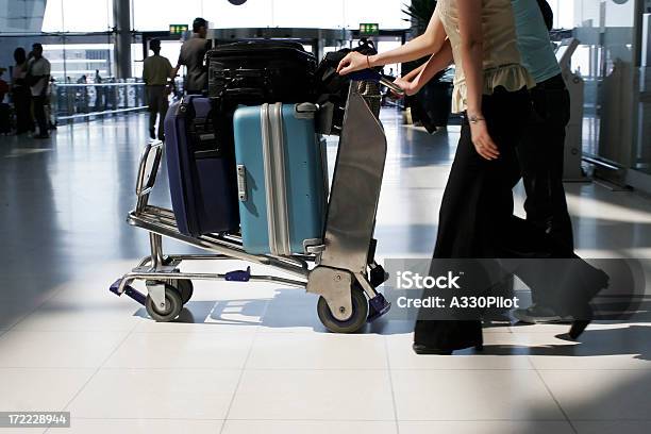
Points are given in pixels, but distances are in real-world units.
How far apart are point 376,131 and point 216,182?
0.58 m

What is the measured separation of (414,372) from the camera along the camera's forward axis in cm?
293

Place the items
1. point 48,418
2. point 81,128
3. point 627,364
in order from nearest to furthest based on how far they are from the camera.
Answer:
point 48,418 → point 627,364 → point 81,128

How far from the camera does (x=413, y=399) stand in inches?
106

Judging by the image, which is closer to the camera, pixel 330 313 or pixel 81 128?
pixel 330 313

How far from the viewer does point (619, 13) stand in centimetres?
789

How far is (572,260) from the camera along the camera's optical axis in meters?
3.28

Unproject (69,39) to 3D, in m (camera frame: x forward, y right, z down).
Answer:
(24.47, -6.42, -4.45)

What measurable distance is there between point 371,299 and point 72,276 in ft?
5.33

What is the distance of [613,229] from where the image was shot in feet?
18.0

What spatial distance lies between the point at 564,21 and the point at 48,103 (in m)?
8.42

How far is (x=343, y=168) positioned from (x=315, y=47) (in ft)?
72.4

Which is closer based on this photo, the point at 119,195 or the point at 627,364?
the point at 627,364

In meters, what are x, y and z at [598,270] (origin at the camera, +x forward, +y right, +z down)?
(3.34, 0.93, 0.18)

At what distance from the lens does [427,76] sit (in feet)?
10.8

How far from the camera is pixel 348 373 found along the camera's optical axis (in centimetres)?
293

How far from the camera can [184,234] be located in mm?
3490

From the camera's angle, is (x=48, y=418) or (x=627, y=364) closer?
(x=48, y=418)

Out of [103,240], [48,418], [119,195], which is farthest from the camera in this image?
[119,195]

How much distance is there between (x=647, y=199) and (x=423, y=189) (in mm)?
1603

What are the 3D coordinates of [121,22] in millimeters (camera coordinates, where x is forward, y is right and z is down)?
(25094, -5245, -4999)

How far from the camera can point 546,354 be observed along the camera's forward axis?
10.3ft

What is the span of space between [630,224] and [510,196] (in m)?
2.76
